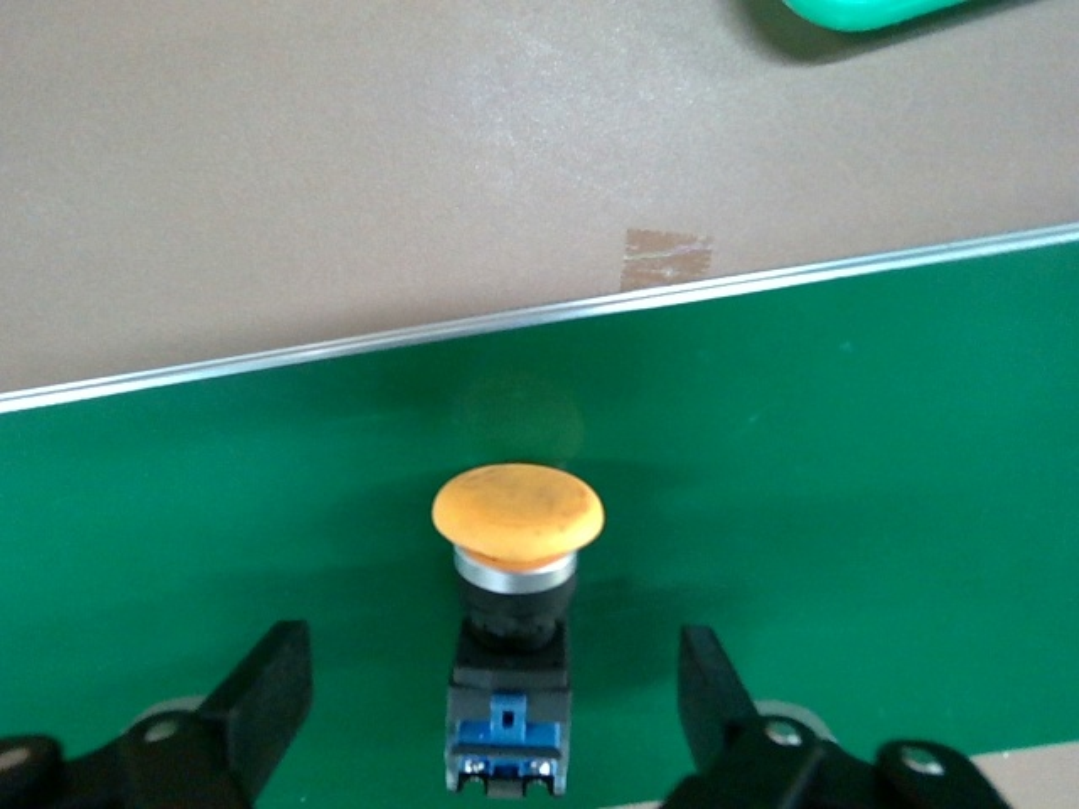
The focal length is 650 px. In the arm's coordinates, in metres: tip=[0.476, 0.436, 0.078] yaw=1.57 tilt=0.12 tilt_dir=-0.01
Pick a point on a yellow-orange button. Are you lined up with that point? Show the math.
Yellow-orange button: pixel (511, 607)
Going straight down, the gripper lands at: (500, 644)
Gap right in the picture: about 0.004 m
Gap up in the picture: about 0.018 m
Picture right, in the arm's axes = (cos(yaw), sin(yaw)) = (cos(1.57), sin(1.57)) = (0.001, 1.000)
Picture up, in the arm's axes = (-sin(yaw), cos(yaw)) = (-1.000, 0.001)
Move = gap right * picture right + gap up * picture up = 0.004 * (0.001, 1.000) + 0.018 * (-1.000, 0.001) = (-0.018, 0.004) m
New position = tip + move = (0.476, 0.436) + (-0.018, 0.004) = (0.458, 0.440) m
Distance to move = sqrt((-0.018)^2 + 0.004^2) = 0.018 m
Lined up (within 0.02 m)? 0.018 < 0.02, so yes
